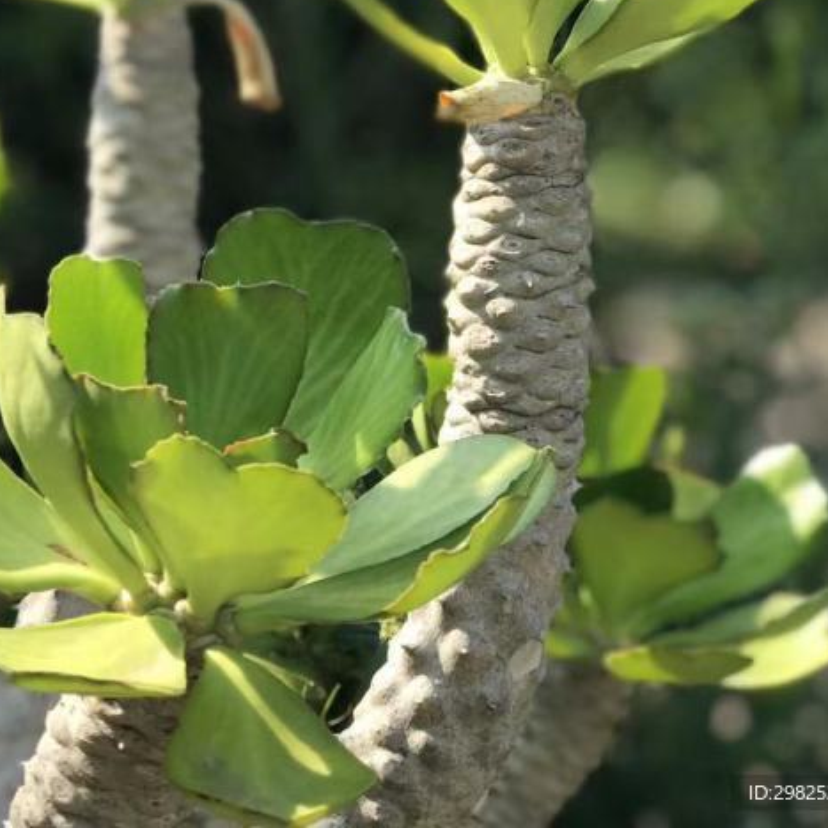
Q1. How wide must the gripper open to fit around the thick plant stem at pixel column 148, row 146 in millimeters?
A1. 36 mm

Q2. depth from camera for the thick plant stem at pixel column 148, row 146
Measure in millimeters.
A2. 1042 mm

